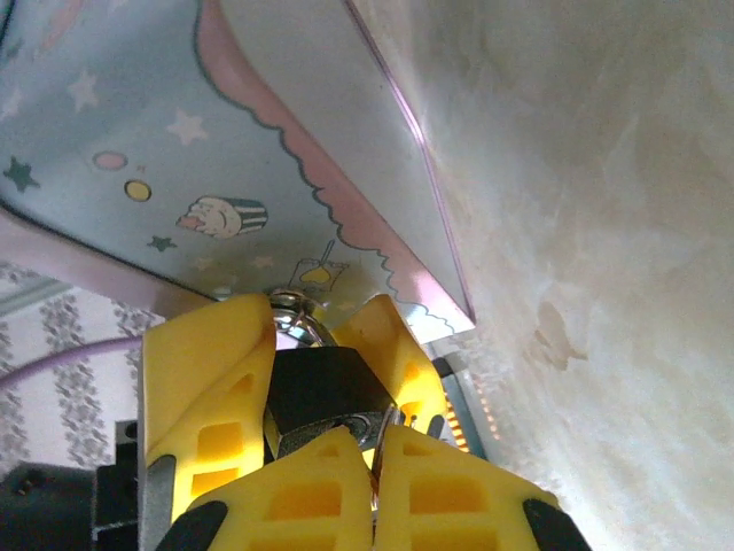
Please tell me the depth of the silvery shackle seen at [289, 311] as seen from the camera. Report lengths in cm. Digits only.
12

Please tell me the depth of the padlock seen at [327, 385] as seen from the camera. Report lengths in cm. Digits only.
10

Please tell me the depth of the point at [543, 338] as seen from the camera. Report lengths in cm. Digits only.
20

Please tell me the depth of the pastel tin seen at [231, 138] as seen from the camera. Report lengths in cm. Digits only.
8

